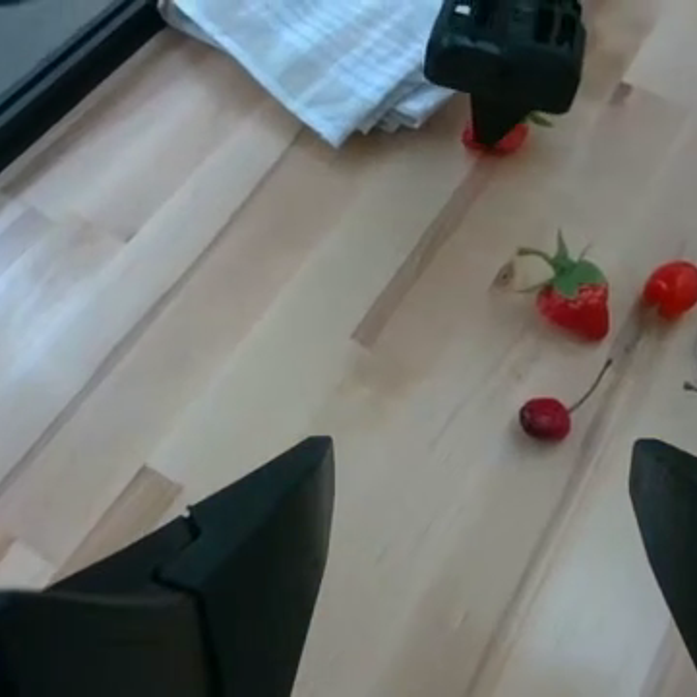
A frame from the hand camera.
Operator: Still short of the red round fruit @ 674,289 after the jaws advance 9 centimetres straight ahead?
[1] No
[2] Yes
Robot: [2]
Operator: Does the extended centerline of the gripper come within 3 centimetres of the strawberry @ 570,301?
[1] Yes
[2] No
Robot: [2]
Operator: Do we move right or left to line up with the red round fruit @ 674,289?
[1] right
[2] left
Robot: [1]
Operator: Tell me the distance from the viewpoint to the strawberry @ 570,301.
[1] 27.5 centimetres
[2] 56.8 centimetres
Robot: [1]
